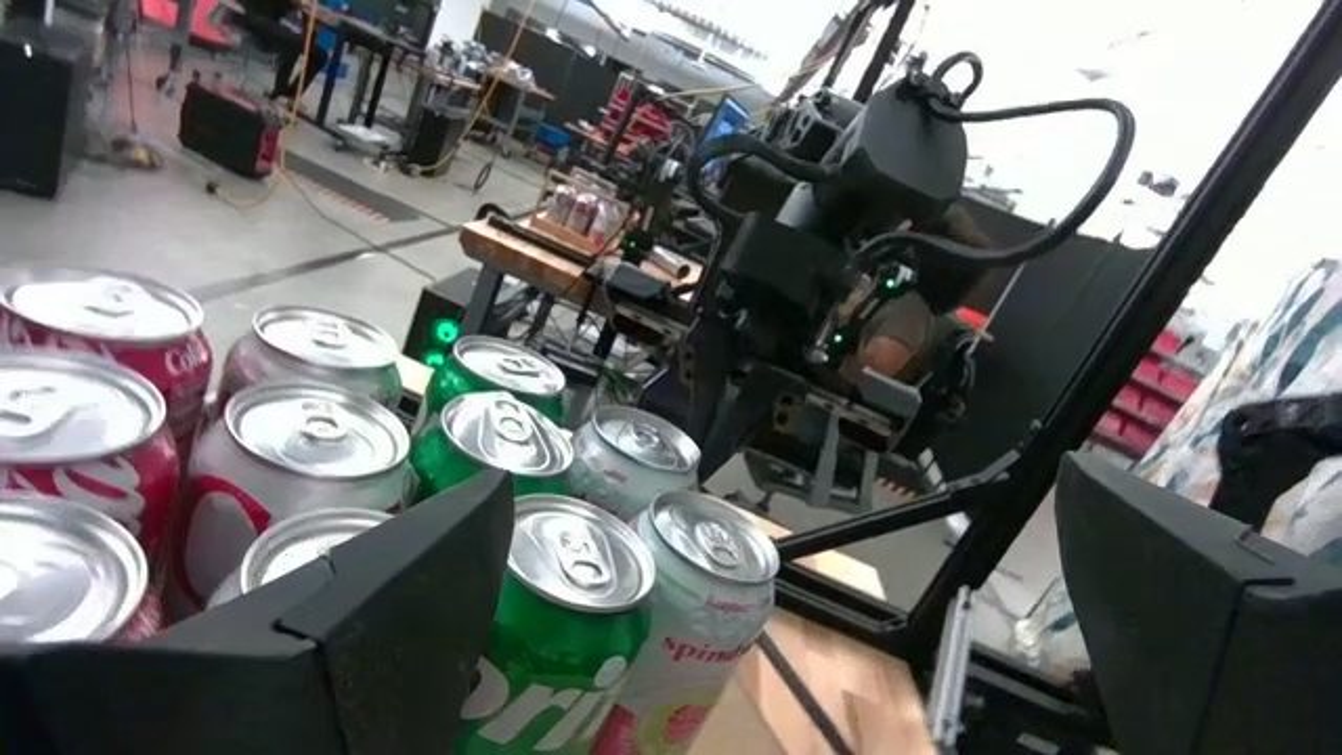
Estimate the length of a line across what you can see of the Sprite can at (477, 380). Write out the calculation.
Actual size ~ 6.3 cm
Edge pixels: (428, 381), (564, 379)
Size in the image = sqrt((564 - 428)**2 + (381 - 379)**2) = 136 px
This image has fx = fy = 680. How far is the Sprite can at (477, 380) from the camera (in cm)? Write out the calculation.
Distance = focal length * actual size / size in the image = 680 * 6.3 / 136 = 31.5 cm
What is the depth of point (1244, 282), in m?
3.985
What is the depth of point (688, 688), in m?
0.255
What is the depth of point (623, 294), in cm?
38.8
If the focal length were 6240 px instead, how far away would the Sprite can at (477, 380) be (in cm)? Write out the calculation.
Distance = focal length * actual size / size in the image = 6240 * 6.3 / 136 = 289.1 cm
